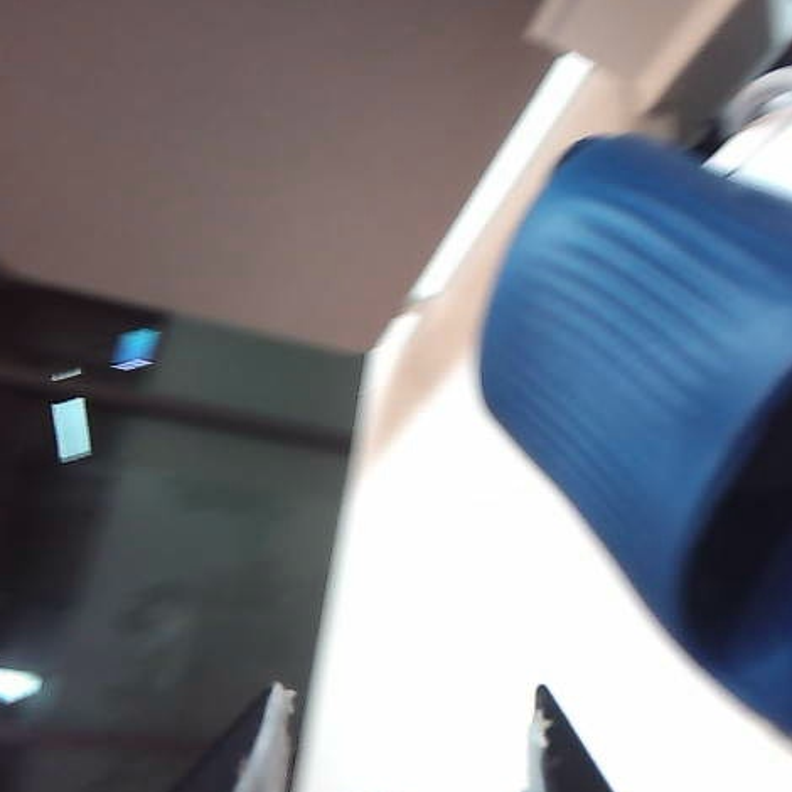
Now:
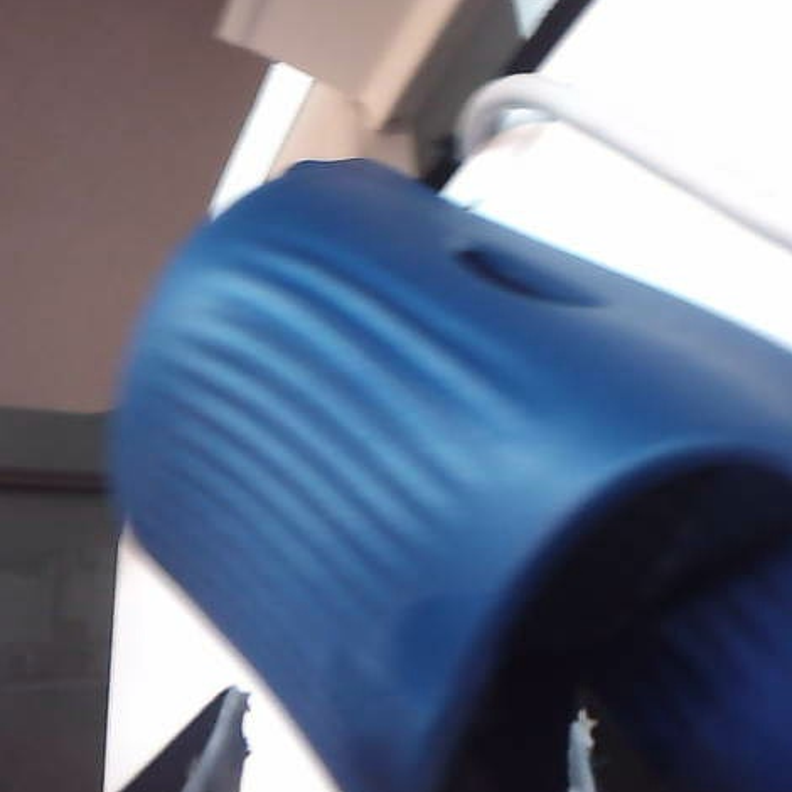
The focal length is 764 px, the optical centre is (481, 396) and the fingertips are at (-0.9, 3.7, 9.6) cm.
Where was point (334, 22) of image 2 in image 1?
[625, 20]
